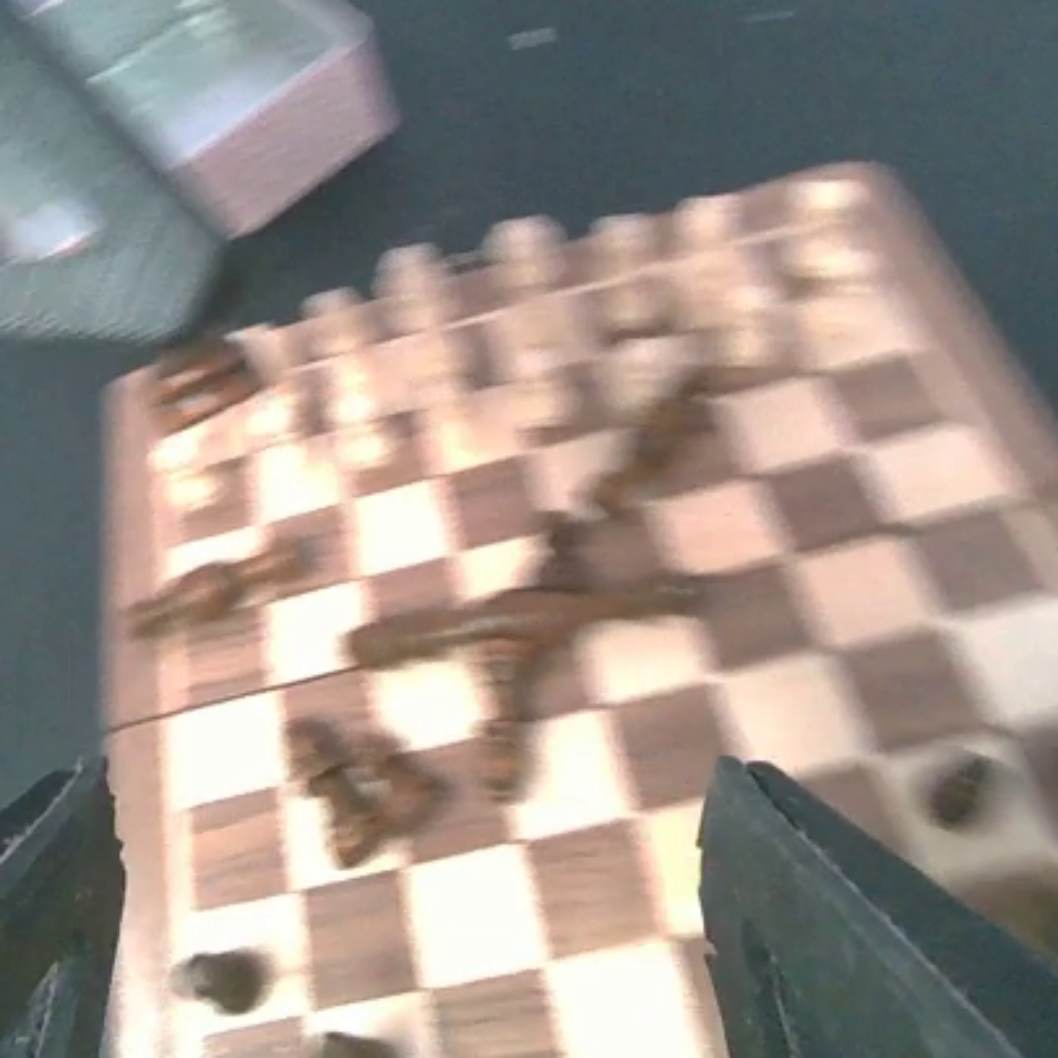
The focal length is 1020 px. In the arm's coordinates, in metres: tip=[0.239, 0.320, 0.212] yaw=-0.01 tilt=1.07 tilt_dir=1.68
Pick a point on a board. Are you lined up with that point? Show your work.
Board: pixel (926, 587)
Spot straight below the gripper: (573, 1030)
Offset right in the picture ≈ 0.105 m
Offset up in the picture ≈ 0.104 m
Picture right, in the arm's axes = (cos(yaw), sin(yaw)) = (cos(-0.01), sin(-0.01)) = (1.000, -0.010)
Picture up, in the arm's axes = (-sin(yaw), cos(yaw)) = (0.010, 1.000)
Move = offset right · picture right + offset up · picture up = 0.105 · (1.000, -0.010) + 0.104 · (0.010, 1.000) = (0.106, 0.103) m
New position = tip + move = (0.239, 0.320) + (0.106, 0.103) = (0.345, 0.423) m
Distance to move = √(0.106² + 0.103²) = 0.148 m
Lined up (within 0.02 m)? 0.148 ≥ 0.02, so no
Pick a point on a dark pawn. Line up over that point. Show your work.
Dark pawn: pixel (225, 978)
Spot straight below the gripper: (573, 1030)
Offset right in the picture ≈ -0.083 m
Offset up in the picture ≈ 0.011 m
Picture right, in the arm's axes = (cos(yaw), sin(yaw)) = (cos(-0.01), sin(-0.01)) = (1.000, -0.010)
Picture up, in the arm's axes = (-sin(yaw), cos(yaw)) = (0.010, 1.000)
Move = offset right · picture right + offset up · picture up = -0.083 · (1.000, -0.010) + 0.011 · (0.010, 1.000) = (-0.083, 0.012) m
New position = tip + move = (0.239, 0.320) + (-0.083, 0.012) = (0.156, 0.332) m
Distance to move = √((-0.083)² + 0.012²) = 0.084 m
Lined up before the move (within 0.02 m)? 0.084 ≥ 0.02, so no
